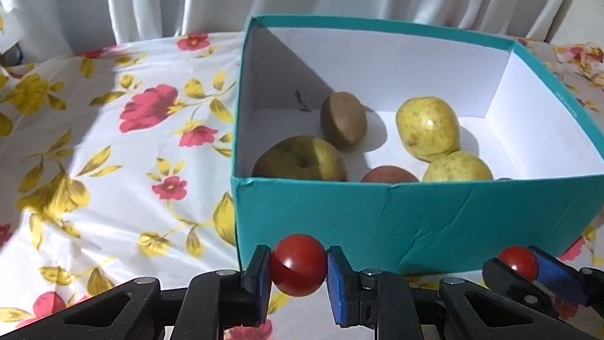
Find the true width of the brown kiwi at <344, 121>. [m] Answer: 0.044 m
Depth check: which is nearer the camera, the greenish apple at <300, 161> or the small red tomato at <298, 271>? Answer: The small red tomato
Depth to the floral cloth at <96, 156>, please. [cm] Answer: 33.1 cm
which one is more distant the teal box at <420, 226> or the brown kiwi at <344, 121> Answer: The brown kiwi
